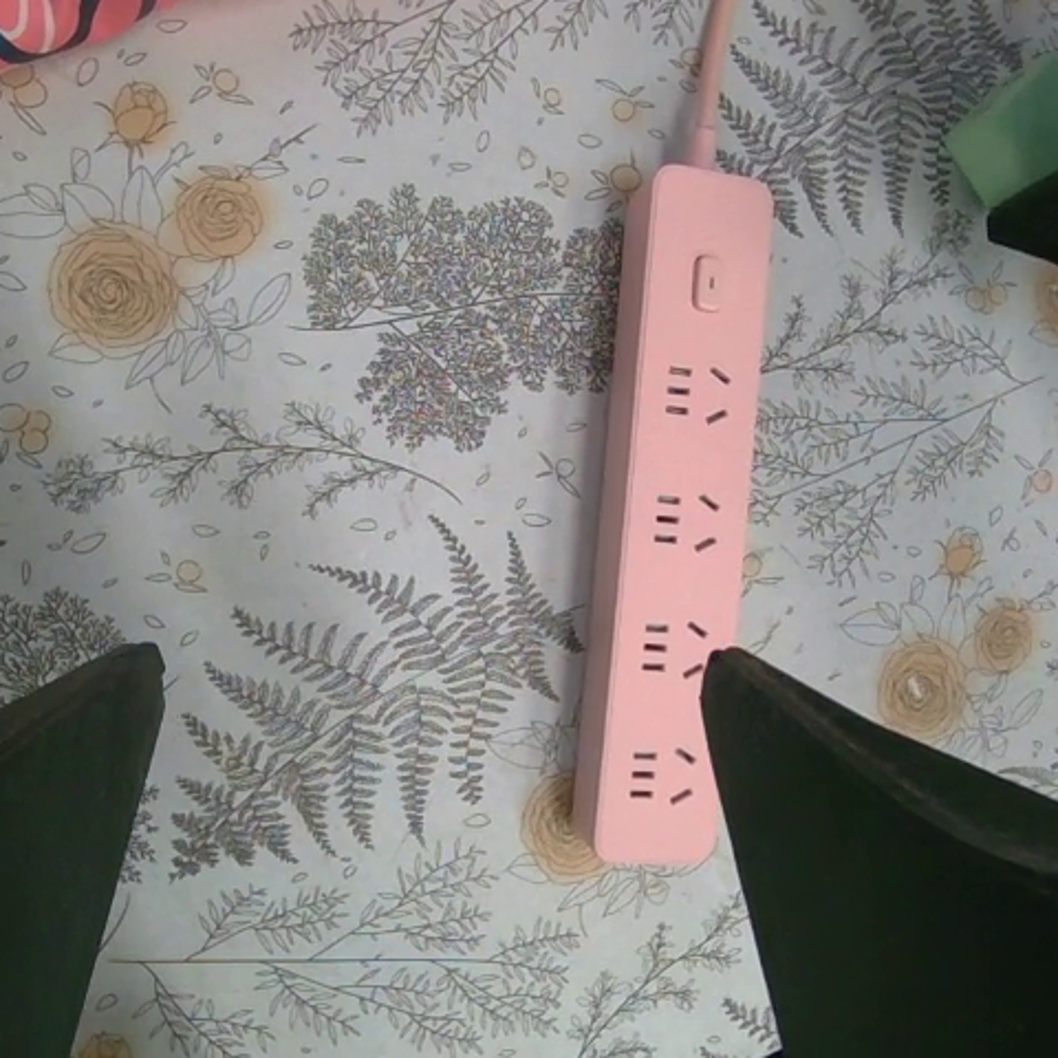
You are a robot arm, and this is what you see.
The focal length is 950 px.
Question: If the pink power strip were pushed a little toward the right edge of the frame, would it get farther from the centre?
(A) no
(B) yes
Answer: B

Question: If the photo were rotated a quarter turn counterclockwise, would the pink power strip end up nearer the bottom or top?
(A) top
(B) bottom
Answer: A

